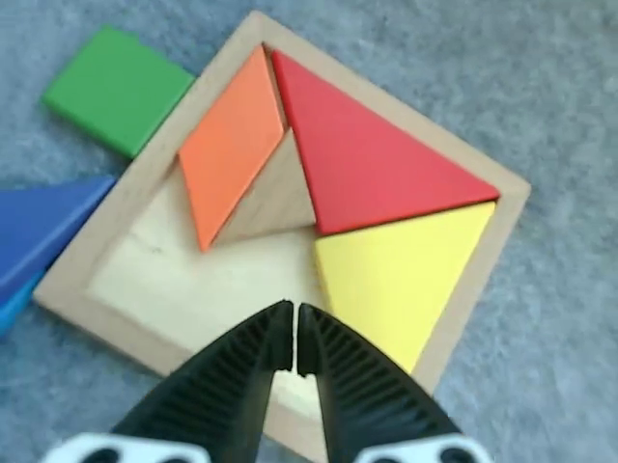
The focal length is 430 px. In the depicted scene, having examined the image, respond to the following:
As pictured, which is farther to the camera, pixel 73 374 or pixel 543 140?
pixel 543 140

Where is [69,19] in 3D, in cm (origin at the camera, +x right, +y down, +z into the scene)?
(-8.7, -7.4, 15.1)

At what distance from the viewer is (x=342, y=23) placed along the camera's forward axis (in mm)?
170

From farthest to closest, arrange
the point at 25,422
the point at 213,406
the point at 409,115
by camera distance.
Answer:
the point at 409,115 → the point at 25,422 → the point at 213,406

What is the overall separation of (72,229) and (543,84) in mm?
184

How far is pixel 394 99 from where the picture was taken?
0.158 metres

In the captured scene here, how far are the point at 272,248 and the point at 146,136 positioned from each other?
5.4 cm

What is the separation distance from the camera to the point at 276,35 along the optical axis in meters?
0.154

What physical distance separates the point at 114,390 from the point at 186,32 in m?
0.124

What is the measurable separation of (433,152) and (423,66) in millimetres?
41

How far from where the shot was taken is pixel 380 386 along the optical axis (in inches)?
3.56

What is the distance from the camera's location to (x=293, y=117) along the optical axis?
14.9 cm

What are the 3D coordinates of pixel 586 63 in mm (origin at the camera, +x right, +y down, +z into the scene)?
(115, -73, 188)

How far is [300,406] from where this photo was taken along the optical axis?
14.0 cm

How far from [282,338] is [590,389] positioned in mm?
123

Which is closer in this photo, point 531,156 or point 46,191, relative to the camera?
point 46,191

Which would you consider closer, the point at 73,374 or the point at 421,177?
the point at 73,374

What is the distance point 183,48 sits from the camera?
0.157 meters

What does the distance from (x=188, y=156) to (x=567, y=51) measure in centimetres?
16.4

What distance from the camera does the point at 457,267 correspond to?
152mm

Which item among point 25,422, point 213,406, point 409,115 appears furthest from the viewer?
point 409,115

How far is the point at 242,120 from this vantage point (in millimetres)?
146

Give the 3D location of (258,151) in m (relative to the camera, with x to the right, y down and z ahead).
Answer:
(-0.021, -0.027, 0.144)
